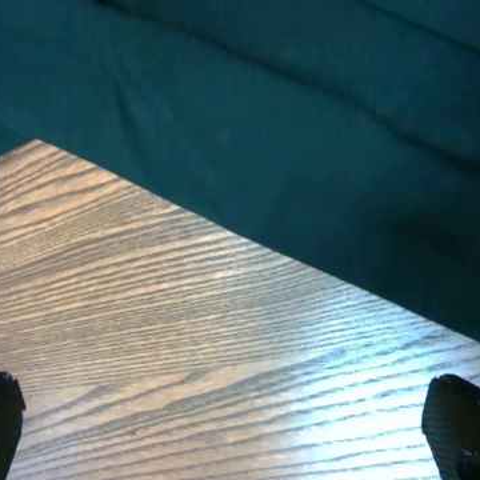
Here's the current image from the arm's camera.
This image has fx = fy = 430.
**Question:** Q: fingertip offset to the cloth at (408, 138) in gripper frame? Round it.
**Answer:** Right: 8 centimeters / up: 4 centimeters / forward: 11 centimeters.

